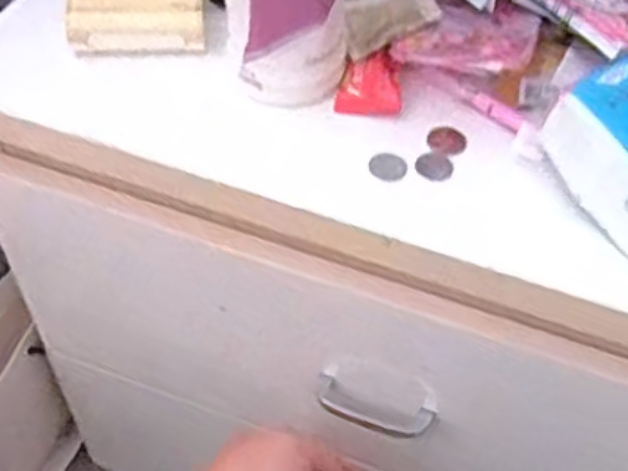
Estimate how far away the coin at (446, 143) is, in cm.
44.6
